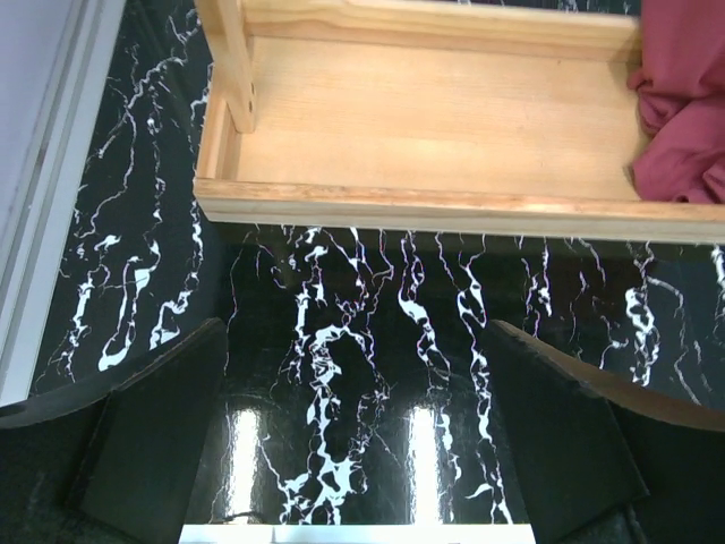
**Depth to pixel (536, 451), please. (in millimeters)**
It's 109 mm away.

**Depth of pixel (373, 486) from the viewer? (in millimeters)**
Depth: 353 mm.

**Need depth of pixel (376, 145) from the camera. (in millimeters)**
That's 446 mm.

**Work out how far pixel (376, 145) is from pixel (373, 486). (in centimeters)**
31.5 cm

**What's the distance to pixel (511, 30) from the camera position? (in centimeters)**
I'd estimate 46.6 cm.

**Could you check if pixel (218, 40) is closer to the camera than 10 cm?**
Nope

